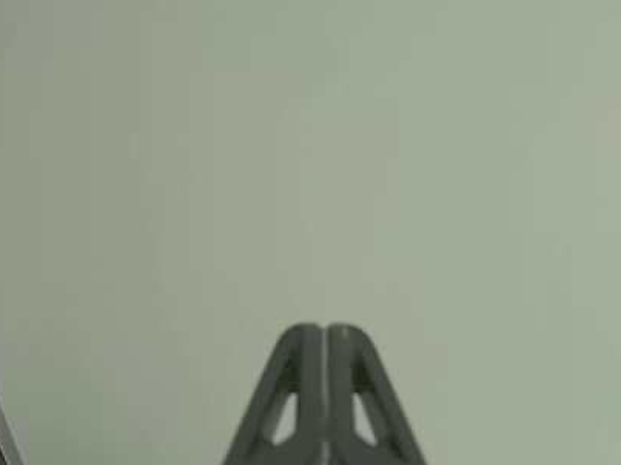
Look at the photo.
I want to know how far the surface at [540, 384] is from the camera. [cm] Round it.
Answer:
74 cm.
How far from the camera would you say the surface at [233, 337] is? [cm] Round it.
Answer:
75 cm.
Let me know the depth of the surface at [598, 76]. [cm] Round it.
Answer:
59 cm.
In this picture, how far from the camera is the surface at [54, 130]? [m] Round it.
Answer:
0.66 m.
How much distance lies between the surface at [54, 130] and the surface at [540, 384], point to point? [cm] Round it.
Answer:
51 cm.
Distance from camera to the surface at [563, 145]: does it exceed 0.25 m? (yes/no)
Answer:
Yes.
